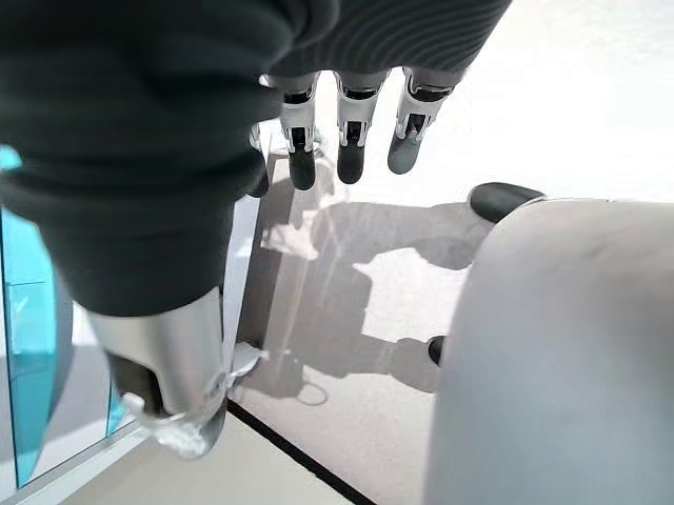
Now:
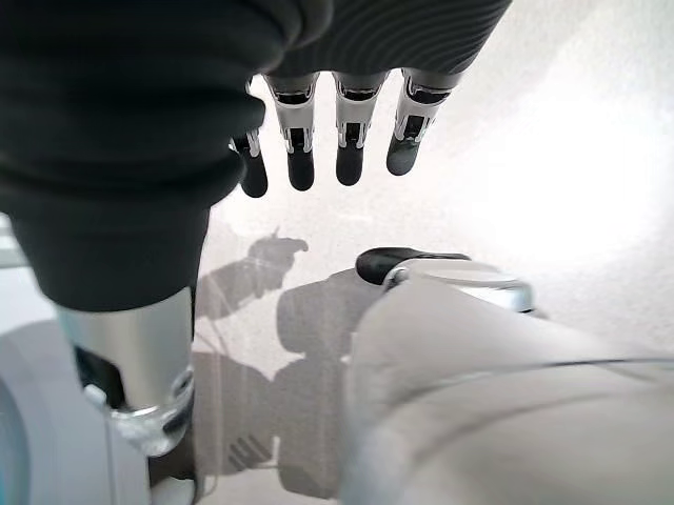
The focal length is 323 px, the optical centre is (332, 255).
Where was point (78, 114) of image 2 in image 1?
on the gripper
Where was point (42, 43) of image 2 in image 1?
on the gripper
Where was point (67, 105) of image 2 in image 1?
on the gripper
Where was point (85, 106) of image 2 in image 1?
on the gripper
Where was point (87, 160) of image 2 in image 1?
on the gripper
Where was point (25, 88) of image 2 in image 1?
on the gripper
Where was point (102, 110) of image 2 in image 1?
on the gripper
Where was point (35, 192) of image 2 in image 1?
on the gripper
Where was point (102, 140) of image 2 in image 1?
on the gripper
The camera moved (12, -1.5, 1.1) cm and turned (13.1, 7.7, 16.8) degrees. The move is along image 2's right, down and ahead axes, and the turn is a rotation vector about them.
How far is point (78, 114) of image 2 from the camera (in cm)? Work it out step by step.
Match in image 1: it moves with the camera, so can't triangulate
Depth ≈ 3.4 cm
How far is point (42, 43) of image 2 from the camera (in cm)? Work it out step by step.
Match in image 1: it moves with the camera, so can't triangulate
Depth ≈ 3.1 cm
